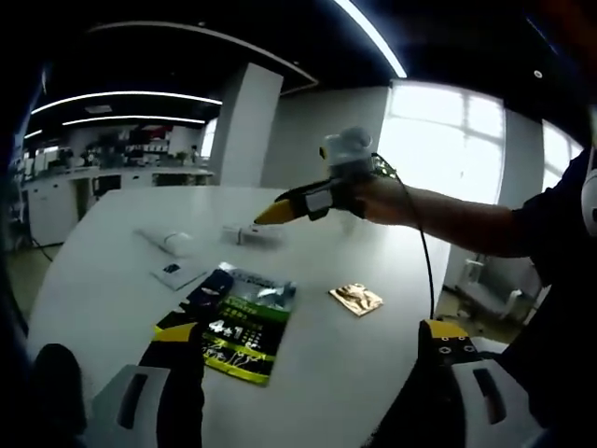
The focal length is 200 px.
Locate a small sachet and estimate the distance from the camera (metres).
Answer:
(179, 273), 0.226 metres

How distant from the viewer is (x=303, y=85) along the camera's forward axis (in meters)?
2.920

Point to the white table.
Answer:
(112, 308)

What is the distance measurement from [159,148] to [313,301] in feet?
19.838

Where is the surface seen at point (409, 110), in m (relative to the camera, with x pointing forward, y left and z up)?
(1.995, -1.350, 1.660)

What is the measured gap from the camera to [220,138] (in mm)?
2559

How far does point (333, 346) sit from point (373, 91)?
3172mm

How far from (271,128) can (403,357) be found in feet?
14.079

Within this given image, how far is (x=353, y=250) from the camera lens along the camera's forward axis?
46.2 cm

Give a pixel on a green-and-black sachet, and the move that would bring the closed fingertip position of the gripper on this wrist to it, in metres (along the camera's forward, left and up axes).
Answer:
[233,322], offset (0.048, 0.071, -0.036)

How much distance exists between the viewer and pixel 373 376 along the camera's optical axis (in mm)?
141

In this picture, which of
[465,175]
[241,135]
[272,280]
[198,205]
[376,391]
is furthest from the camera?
[241,135]

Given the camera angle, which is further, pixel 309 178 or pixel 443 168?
pixel 309 178

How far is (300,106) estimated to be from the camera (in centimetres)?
313.2

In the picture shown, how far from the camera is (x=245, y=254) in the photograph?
1.085 ft

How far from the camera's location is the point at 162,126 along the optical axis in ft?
12.304

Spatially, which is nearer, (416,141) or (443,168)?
(443,168)

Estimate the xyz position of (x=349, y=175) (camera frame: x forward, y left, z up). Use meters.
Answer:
(0.258, -0.057, 0.083)

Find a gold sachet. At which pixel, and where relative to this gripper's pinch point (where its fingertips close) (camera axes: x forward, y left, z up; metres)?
[355,298], offset (0.140, -0.071, -0.038)

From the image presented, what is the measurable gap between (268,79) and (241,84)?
479mm

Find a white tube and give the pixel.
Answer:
(163, 243)

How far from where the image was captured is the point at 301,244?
1.425 ft
